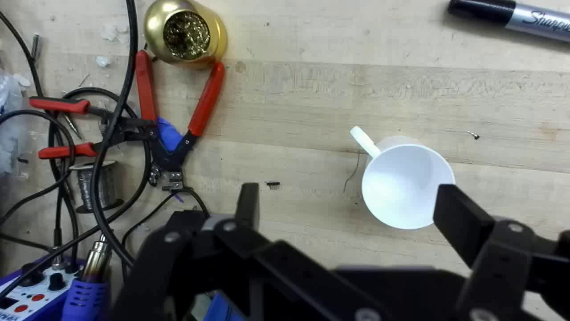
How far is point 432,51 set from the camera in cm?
31.6

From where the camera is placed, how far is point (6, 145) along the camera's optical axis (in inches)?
17.43

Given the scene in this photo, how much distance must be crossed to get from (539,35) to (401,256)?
0.252 m

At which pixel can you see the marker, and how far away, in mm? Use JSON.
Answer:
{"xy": [512, 16], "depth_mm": 281}

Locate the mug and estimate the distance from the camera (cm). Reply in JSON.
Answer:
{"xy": [405, 187], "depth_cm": 34.0}

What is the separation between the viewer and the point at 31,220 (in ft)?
1.578

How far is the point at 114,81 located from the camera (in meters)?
0.398

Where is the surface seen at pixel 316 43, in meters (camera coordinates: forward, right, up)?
(0.337, 0.031, 0.122)

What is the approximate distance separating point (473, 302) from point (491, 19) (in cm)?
29.8

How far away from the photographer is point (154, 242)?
103 mm

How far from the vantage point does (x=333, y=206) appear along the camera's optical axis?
0.373 metres

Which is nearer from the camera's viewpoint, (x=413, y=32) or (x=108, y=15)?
(x=413, y=32)

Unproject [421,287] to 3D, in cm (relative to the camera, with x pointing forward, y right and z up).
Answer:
(8.9, 3.7, -3.4)

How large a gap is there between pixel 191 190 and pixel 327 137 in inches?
7.00

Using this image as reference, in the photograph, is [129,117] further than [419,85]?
Yes

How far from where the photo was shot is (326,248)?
0.389m

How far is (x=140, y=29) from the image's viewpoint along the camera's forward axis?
376 mm

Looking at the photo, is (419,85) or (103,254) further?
(103,254)

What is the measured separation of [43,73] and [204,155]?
0.236 meters
